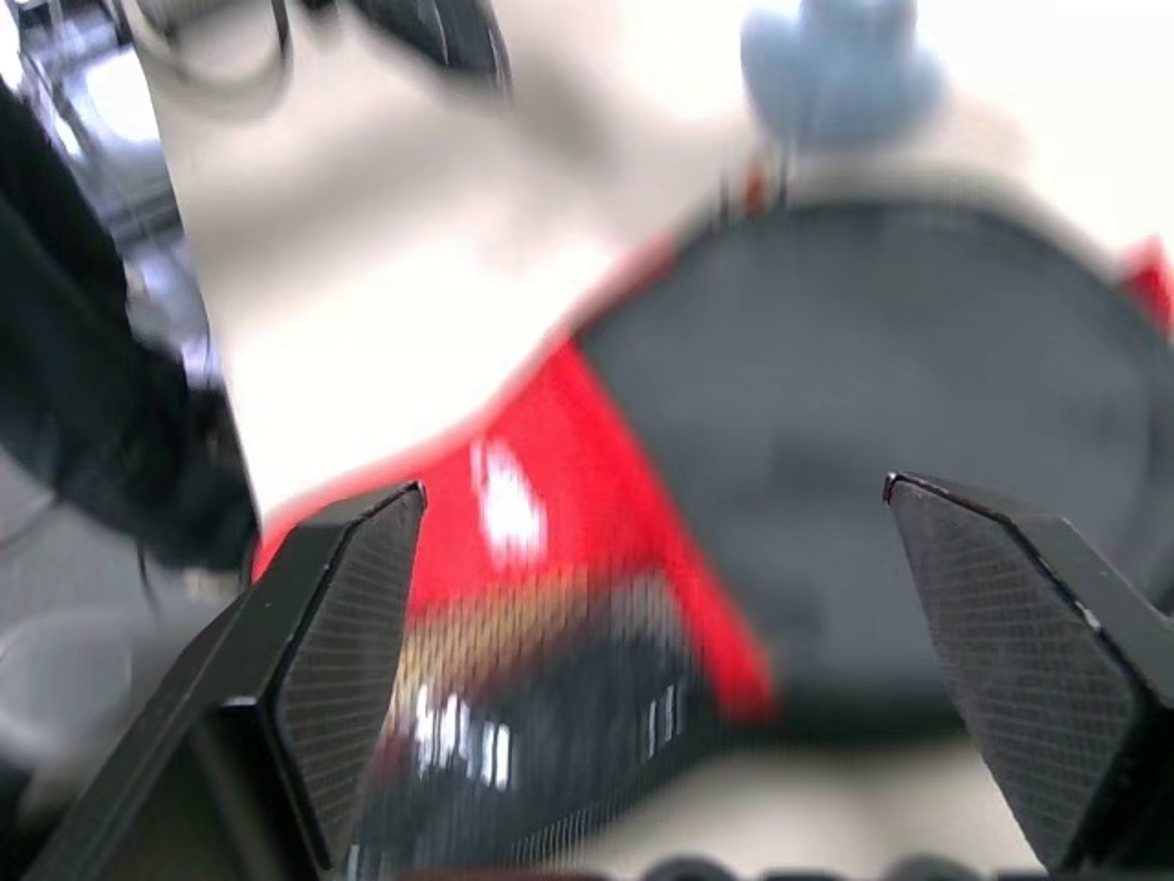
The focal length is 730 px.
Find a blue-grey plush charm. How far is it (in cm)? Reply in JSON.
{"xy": [809, 90], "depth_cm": 26.6}
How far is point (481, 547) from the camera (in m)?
0.199
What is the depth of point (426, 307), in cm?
27.1
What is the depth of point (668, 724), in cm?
16.9
